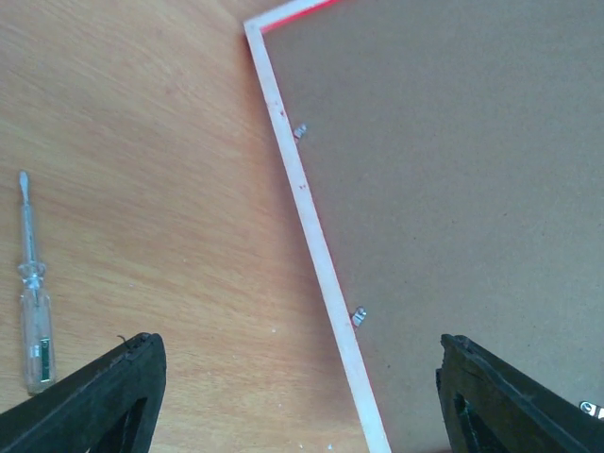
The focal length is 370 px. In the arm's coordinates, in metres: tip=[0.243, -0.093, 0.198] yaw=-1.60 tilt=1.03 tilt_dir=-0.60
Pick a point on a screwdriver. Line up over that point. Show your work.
Screwdriver: at (39, 344)
Spot straight below the gripper: (98, 354)
Error right in the image ≈ -0.034 m
Error up in the image ≈ 0.005 m
Image right, in the arm's axes = (cos(yaw), sin(yaw)) = (cos(-1.60), sin(-1.60)) = (-0.029, -1.000)
Image up, in the arm's axes = (-sin(yaw), cos(yaw)) = (1.000, -0.029)
Move = error right × image right + error up × image up = -0.034 × (-0.029, -1.000) + 0.005 × (1.000, -0.029) = (0.006, 0.034) m
Target = tip + move = (0.243, -0.093) + (0.006, 0.034) = (0.249, -0.059) m
Length of the move = √(0.006² + 0.034²) = 0.035 m
Lined up before moving (within 0.02 m)? 0.035 ≥ 0.02, so no
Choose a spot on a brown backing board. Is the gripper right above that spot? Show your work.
Brown backing board: at (451, 155)
Spot straight below the gripper: (98, 354)
Error right in the image ≈ 0.197 m
Error up in the image ≈ 0.156 m
Image right, in the arm's axes = (cos(yaw), sin(yaw)) = (cos(-1.60), sin(-1.60)) = (-0.029, -1.000)
Image up, in the arm's axes = (-sin(yaw), cos(yaw)) = (1.000, -0.029)
Move = error right × image right + error up × image up = 0.197 × (-0.029, -1.000) + 0.156 × (1.000, -0.029) = (0.150, -0.202) m
Target = tip + move = (0.243, -0.093) + (0.150, -0.202) = (0.393, -0.295) m
Length of the move = √(0.150² + (-0.202)²) = 0.252 m
Lined up (within 0.02 m)? 0.252 ≥ 0.02, so no
